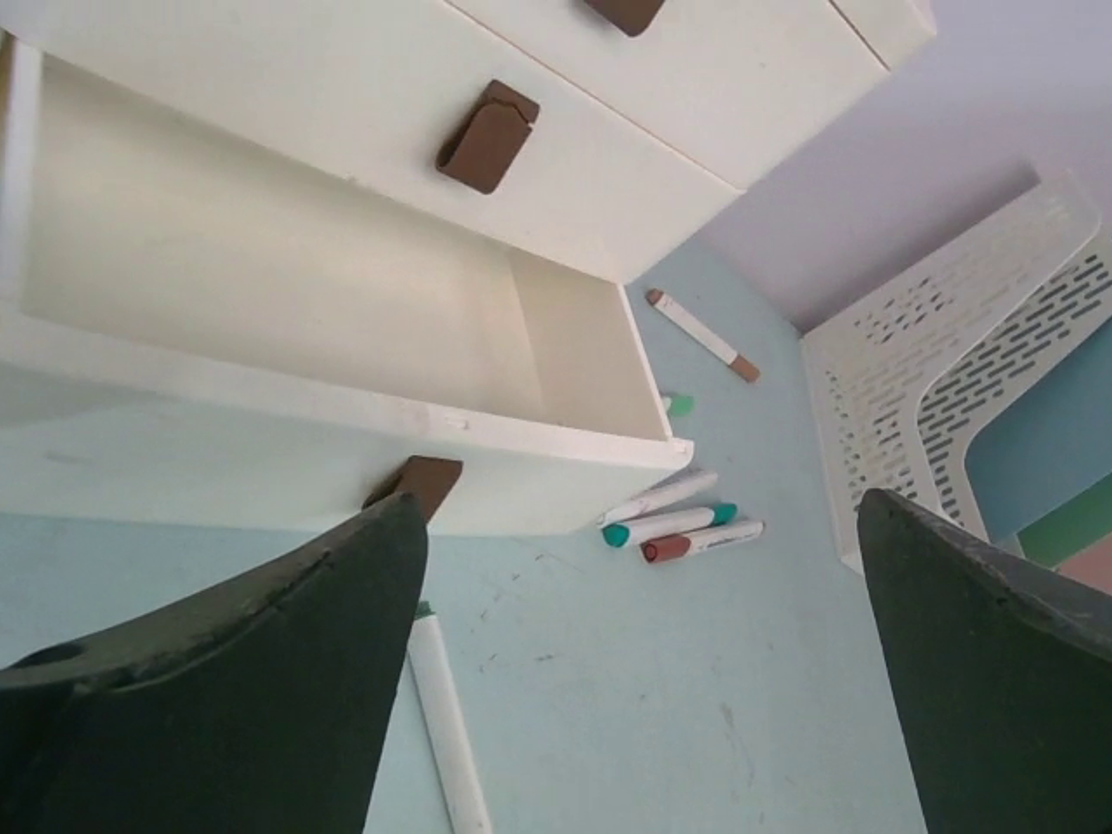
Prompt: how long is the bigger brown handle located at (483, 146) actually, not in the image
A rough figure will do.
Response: About 4 cm.

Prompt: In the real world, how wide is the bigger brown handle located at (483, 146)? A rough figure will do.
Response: About 2 cm.

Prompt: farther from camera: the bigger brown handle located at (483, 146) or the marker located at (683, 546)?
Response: The marker.

